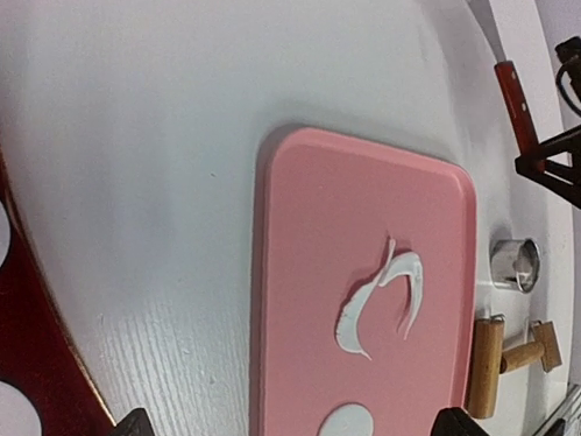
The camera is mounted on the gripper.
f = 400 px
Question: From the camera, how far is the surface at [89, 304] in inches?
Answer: 7.6

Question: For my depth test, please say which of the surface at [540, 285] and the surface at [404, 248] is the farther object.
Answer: surface at [540, 285]

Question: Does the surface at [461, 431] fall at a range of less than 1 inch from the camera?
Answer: No

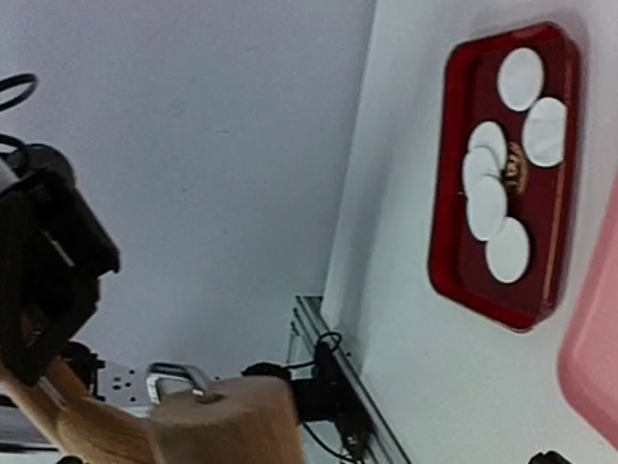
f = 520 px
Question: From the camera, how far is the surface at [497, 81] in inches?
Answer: 16.9

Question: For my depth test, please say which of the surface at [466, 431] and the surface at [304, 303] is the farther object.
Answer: surface at [304, 303]

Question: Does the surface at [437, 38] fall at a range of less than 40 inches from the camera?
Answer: Yes

